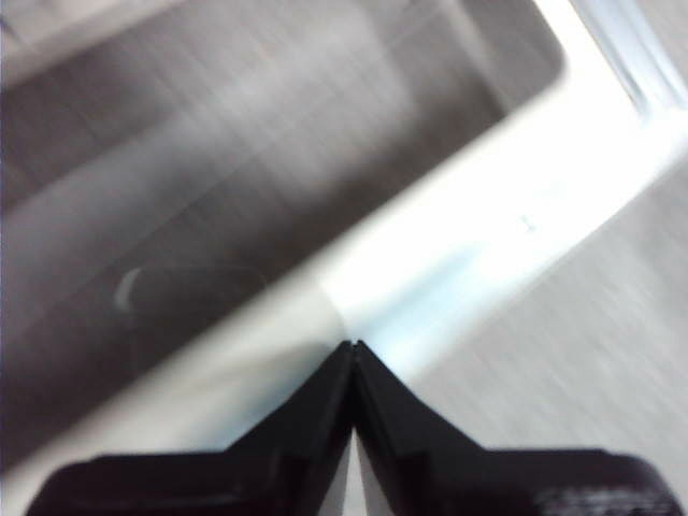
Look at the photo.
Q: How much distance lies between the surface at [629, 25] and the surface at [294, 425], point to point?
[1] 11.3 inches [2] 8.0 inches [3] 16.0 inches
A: 2
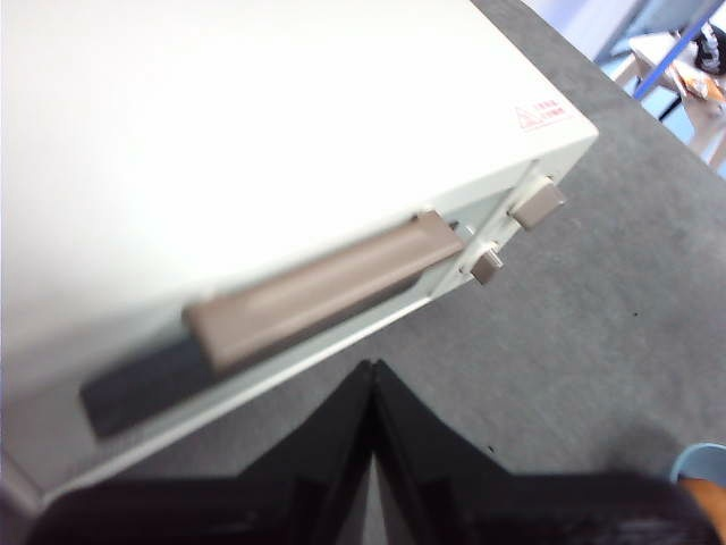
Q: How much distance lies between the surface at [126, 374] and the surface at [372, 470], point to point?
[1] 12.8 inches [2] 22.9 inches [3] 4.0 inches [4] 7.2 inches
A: 4
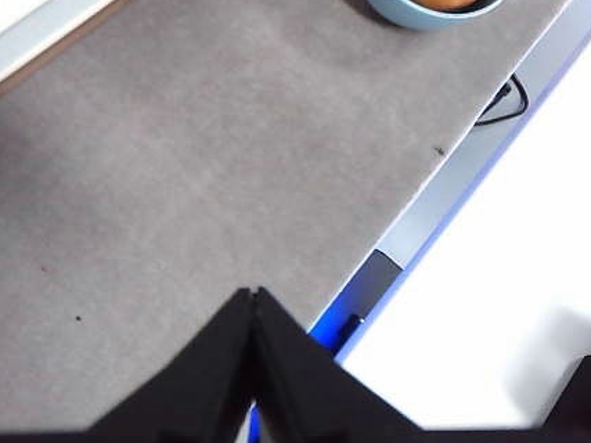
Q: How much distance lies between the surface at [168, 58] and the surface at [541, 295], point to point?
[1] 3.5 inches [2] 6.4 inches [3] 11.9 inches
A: 3
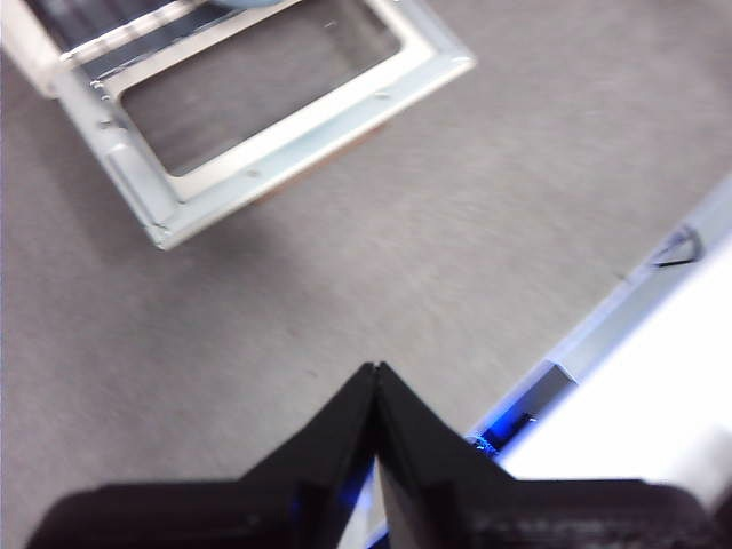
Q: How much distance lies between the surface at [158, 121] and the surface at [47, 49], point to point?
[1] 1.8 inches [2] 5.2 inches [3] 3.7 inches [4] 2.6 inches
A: 3
